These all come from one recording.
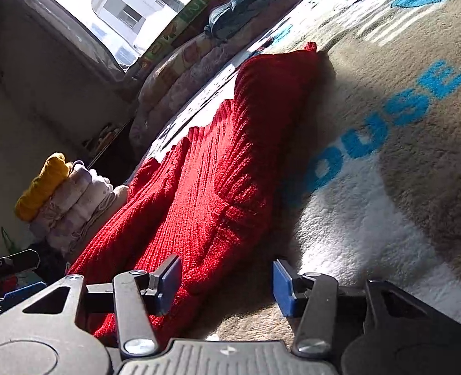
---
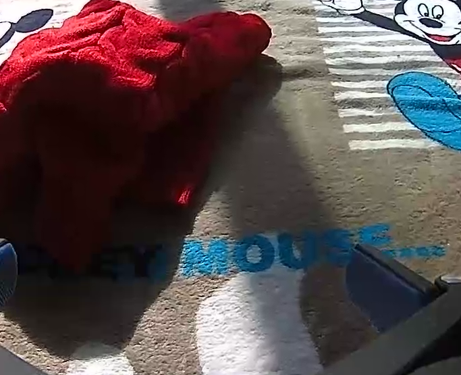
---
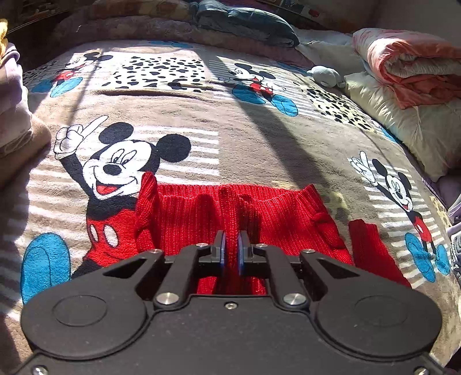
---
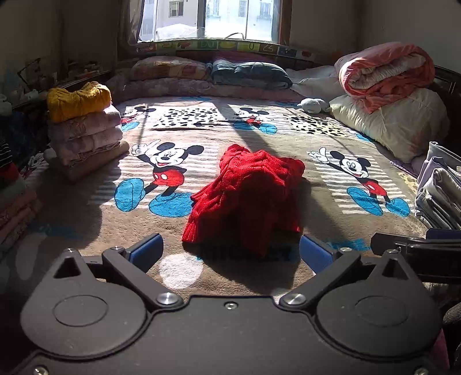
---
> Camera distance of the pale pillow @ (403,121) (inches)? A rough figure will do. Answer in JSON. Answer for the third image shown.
{"answer_in": 24}
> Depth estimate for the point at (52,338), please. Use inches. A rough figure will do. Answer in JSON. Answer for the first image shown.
{"answer_in": 2}
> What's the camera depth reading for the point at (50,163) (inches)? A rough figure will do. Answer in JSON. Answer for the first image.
{"answer_in": 24}
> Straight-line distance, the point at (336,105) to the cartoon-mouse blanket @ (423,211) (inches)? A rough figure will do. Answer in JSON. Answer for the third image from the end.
{"answer_in": 6}
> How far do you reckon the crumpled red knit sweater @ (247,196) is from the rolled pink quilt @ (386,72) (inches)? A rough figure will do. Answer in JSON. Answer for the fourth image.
{"answer_in": 40}
